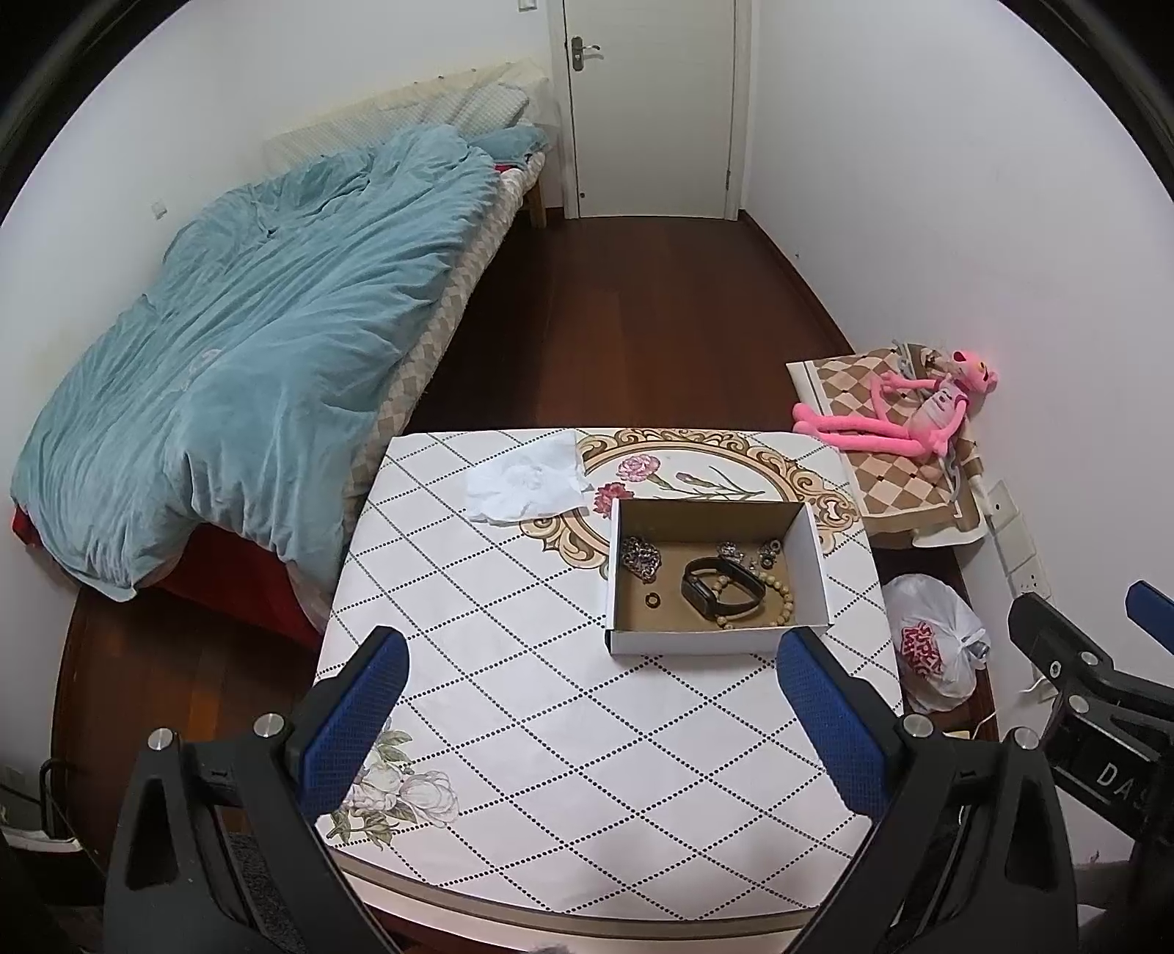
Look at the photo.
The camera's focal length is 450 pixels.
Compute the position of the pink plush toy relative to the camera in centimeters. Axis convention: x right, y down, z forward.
(70.1, -17.3, 79.4)
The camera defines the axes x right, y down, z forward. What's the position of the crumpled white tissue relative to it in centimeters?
(-7.0, -1.8, 48.5)
